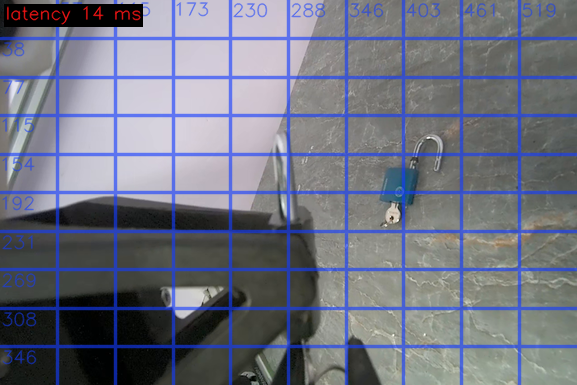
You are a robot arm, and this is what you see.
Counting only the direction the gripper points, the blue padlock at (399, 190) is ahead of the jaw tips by 8.3 inches.
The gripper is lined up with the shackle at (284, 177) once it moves 0.4 inches to the left and 2.1 inches up.
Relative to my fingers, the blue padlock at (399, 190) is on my right.
